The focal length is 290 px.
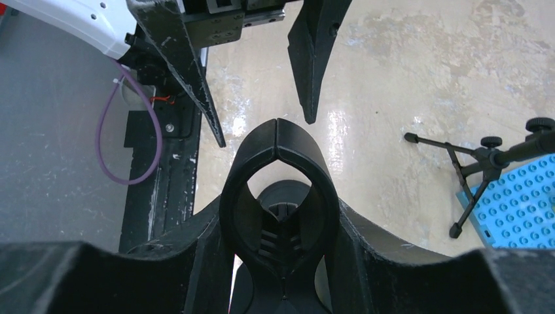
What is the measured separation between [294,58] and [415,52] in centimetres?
34.2

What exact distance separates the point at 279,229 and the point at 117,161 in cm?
43.9

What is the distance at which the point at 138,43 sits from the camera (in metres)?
0.347

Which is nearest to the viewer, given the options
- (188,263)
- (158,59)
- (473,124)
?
(188,263)

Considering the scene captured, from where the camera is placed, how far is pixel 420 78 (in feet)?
1.515

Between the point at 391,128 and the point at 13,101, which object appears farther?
the point at 13,101

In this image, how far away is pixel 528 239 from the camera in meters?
0.375

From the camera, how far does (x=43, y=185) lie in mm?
474

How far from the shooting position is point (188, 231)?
3.58 inches

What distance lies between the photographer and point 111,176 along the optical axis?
459 mm

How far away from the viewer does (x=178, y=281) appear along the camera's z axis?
6.3 cm

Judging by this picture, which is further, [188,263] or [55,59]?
[55,59]

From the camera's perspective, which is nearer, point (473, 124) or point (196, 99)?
point (196, 99)

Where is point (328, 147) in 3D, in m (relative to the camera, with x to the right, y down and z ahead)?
(0.073, -0.021, 0.450)

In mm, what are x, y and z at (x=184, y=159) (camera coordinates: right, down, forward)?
(-162, -3, 466)

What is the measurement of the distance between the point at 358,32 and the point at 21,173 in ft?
2.065

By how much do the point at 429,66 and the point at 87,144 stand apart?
23.26 inches

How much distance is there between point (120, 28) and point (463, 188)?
19.20 inches

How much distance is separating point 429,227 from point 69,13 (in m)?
0.523

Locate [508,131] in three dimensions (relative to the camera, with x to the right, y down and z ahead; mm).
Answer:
(345, -45, 430)

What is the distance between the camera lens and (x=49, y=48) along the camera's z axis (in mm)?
535

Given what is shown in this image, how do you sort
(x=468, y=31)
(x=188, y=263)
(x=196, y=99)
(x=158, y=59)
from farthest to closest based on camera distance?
(x=468, y=31) > (x=158, y=59) > (x=196, y=99) > (x=188, y=263)

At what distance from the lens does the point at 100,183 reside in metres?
0.466
